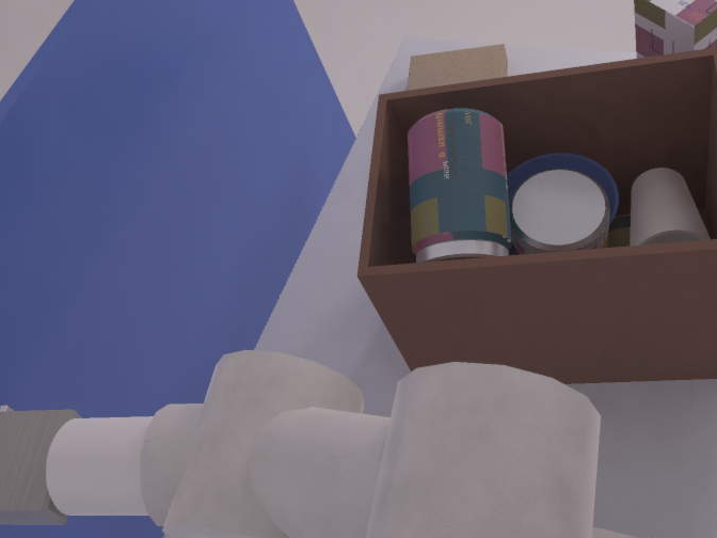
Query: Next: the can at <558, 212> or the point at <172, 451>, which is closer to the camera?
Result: The point at <172, 451>
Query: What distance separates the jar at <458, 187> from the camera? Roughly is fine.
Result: 68 centimeters
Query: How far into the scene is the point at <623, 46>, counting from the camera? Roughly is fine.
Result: 206 centimeters
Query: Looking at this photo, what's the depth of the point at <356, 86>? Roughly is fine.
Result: 226 centimeters
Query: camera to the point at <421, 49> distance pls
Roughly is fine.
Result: 113 centimeters
